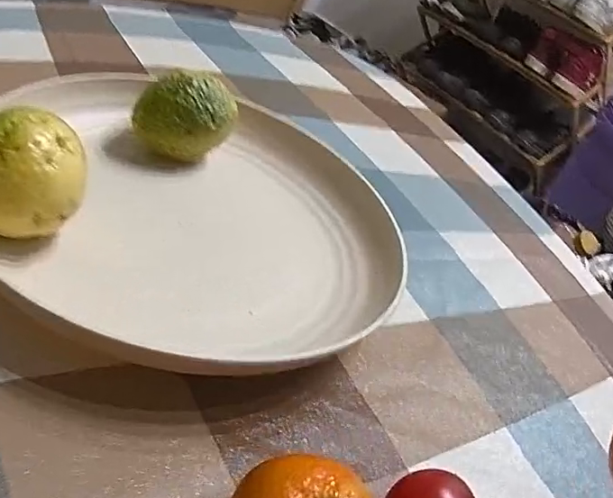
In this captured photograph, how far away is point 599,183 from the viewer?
1.37 m

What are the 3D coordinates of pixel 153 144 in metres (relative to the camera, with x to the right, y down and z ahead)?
(-0.076, -0.055, 0.273)

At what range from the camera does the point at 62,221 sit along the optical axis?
19.7 cm

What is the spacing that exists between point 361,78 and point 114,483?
515mm

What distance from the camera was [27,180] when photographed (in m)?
0.18

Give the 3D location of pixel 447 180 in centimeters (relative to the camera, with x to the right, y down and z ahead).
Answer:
(11.6, -5.9, 44.7)

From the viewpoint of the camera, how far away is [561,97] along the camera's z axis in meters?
1.52

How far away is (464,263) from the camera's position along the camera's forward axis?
347 millimetres

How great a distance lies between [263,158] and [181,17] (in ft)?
0.97

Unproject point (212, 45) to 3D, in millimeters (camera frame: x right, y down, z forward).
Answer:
(-83, -192, 488)

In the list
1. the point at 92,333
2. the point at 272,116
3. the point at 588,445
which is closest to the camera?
the point at 92,333

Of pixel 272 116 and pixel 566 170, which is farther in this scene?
pixel 566 170

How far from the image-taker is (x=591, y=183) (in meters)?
1.39

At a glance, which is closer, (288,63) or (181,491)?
(181,491)

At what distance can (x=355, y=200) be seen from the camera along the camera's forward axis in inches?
11.92

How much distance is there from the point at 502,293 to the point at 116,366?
0.818ft

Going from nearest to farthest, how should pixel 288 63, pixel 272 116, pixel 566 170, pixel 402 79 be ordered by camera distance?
1. pixel 272 116
2. pixel 288 63
3. pixel 566 170
4. pixel 402 79

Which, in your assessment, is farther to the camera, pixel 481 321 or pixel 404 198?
pixel 404 198

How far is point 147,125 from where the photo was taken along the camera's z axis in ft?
0.88

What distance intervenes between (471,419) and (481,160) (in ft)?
1.17

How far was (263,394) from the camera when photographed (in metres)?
0.20

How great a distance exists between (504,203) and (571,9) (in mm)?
1342

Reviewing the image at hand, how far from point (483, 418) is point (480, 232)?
0.611ft
